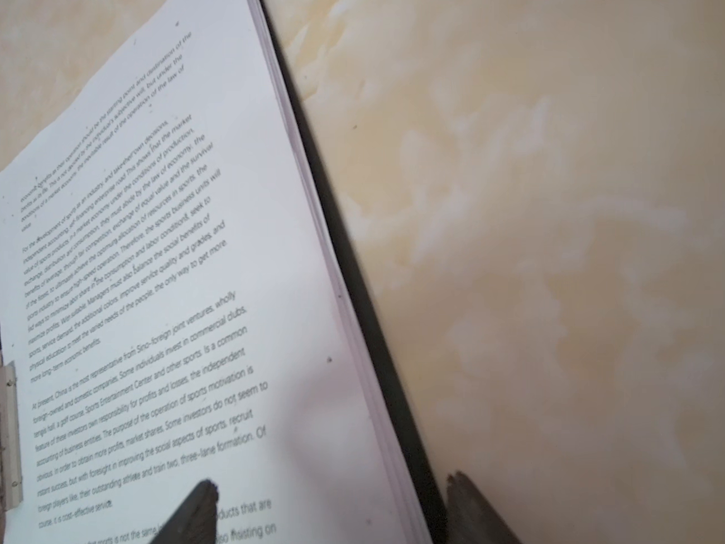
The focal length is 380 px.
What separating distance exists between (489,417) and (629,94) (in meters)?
0.08

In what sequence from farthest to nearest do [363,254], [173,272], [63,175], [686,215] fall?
[63,175] → [173,272] → [363,254] → [686,215]

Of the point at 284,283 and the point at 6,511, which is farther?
the point at 6,511

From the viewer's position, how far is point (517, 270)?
4.05 inches

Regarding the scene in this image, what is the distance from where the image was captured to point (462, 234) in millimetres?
110

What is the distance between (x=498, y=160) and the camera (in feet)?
0.36

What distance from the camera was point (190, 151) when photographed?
0.510ft

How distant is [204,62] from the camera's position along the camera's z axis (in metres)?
0.16

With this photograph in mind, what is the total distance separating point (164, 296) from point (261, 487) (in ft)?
0.26

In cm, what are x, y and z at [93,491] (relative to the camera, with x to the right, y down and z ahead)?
(-11.5, 8.7, 14.5)

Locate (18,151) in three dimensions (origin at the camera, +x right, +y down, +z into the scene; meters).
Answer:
(-0.233, -0.076, 0.233)

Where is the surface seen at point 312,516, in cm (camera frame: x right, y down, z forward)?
(-1.5, 6.9, 10.9)

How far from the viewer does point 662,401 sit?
87 millimetres

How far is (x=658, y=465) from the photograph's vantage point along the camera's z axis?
0.09 metres

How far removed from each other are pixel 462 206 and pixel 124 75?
0.19 meters

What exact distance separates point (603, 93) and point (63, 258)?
23.4 centimetres

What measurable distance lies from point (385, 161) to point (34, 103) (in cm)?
26.4

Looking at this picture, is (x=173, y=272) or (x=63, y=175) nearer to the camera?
(x=173, y=272)

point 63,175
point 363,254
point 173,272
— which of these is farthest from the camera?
point 63,175

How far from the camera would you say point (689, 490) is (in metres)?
0.08

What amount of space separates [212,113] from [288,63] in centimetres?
3.8

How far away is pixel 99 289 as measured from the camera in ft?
0.54
